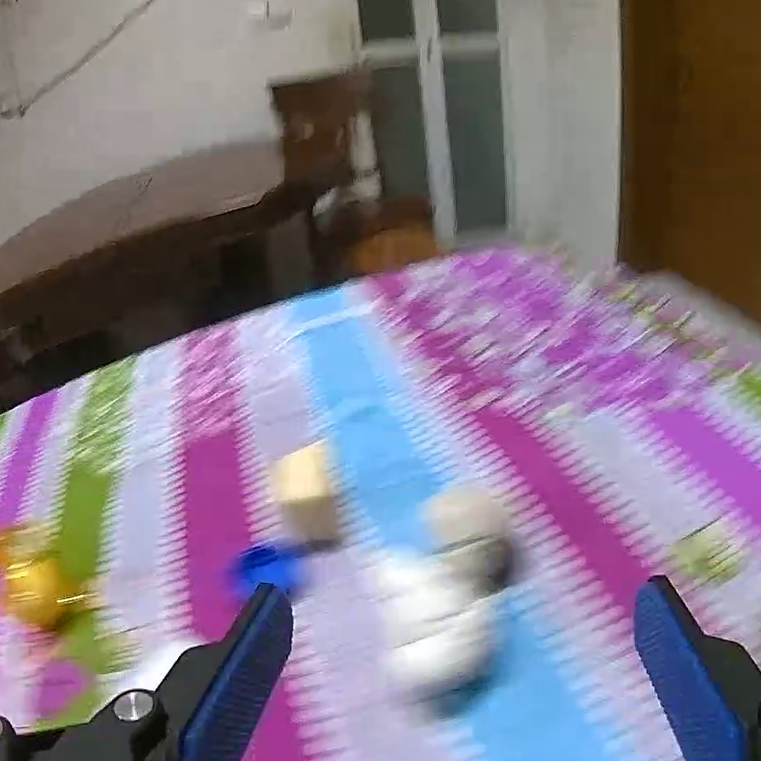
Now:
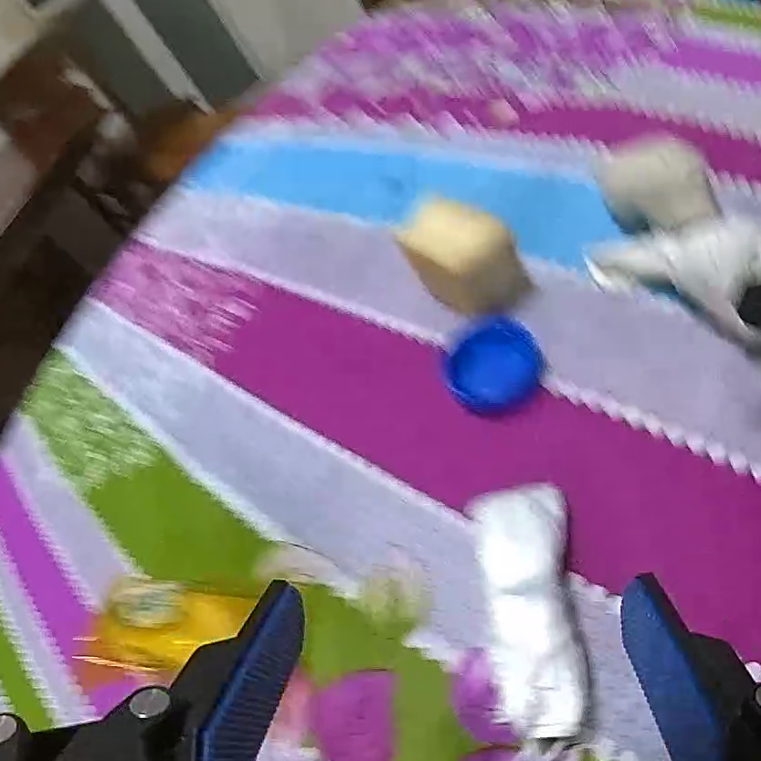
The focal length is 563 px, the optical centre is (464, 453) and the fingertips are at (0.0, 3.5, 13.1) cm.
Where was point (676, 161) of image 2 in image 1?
[470, 521]
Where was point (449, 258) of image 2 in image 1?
[289, 493]
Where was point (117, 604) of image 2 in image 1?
[17, 533]
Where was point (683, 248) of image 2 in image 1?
[417, 589]
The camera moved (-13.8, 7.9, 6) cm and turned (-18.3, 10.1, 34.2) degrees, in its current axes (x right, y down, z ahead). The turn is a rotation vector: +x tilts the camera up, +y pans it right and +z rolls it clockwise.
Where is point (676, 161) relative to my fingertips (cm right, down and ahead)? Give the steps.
Match in image 1: (470, 521)
Lens distortion: too large to triangulate
Estimated depth: about 20.1 cm
Right of the camera: about 8.9 cm
Down from the camera: about -12.3 cm
From the fingertips = (right, down, depth) - fingertips = (8.9, -12.3, 20.1) - (0.0, 3.5, 13.1) = (8.9, -15.8, 7.0) cm
Is that point where the fingertips would close? no
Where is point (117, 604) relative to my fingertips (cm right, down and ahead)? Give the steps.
Match in image 1: (17, 533)
Lens distortion: too large to triangulate
Estimated depth: about 20.3 cm
Right of the camera: about -15.0 cm
Down from the camera: about 6.5 cm
From the fingertips = (right, down, depth) - fingertips = (-15.0, 6.5, 20.3) - (0.0, 3.5, 13.1) = (-15.0, 3.0, 7.2) cm
Is that point where the fingertips would close? no
